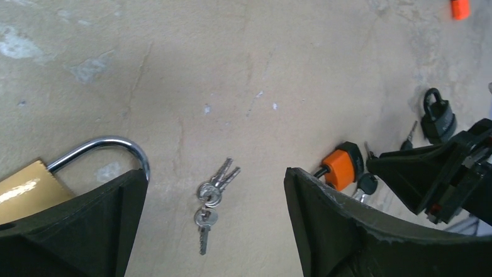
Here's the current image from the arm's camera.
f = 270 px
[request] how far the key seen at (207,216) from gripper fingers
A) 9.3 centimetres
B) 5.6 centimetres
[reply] A) 9.3 centimetres
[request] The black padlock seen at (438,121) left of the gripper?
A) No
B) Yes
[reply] A) No
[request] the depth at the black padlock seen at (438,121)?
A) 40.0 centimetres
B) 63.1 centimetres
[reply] A) 40.0 centimetres
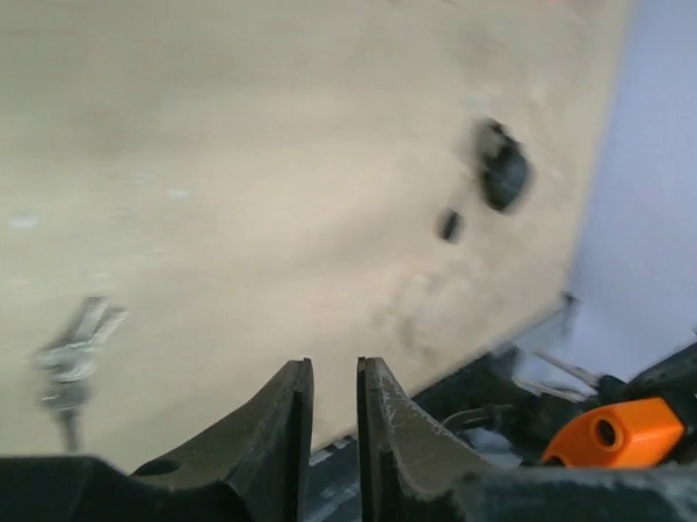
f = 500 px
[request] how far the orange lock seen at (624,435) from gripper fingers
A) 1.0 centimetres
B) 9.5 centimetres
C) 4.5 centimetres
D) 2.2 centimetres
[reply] B) 9.5 centimetres
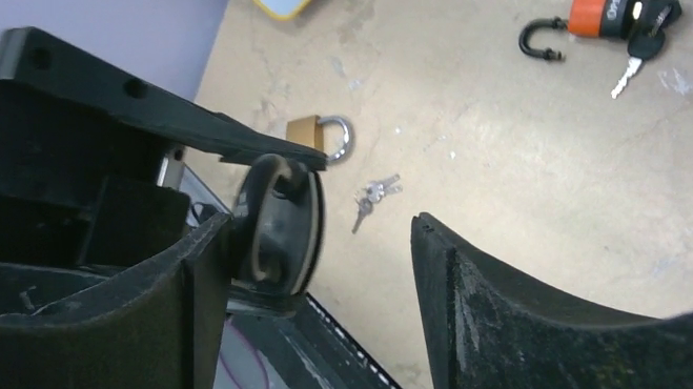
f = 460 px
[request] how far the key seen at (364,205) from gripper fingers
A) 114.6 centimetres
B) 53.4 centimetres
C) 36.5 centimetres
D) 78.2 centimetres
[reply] C) 36.5 centimetres
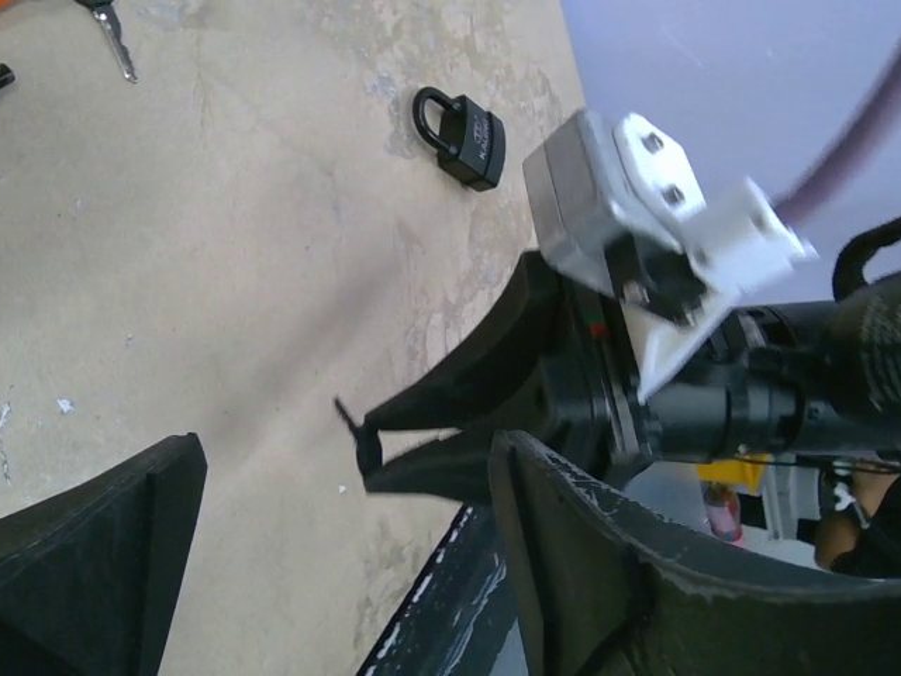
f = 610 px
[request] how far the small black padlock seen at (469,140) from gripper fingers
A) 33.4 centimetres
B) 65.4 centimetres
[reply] A) 33.4 centimetres
